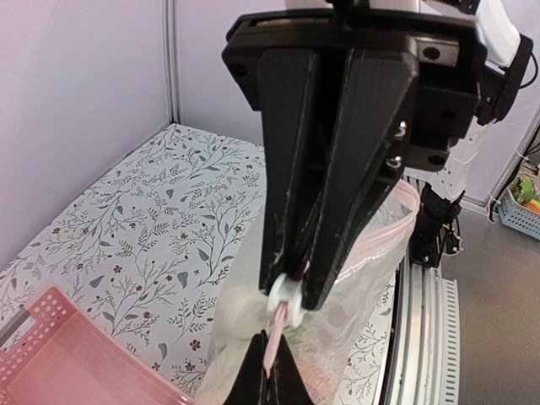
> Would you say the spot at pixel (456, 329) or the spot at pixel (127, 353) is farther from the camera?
the spot at pixel (456, 329)
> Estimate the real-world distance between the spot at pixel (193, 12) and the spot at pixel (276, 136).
78.6 cm
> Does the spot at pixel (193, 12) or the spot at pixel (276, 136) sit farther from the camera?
the spot at pixel (193, 12)
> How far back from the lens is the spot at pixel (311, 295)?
7.8 cm
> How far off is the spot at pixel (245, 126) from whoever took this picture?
83.9 cm
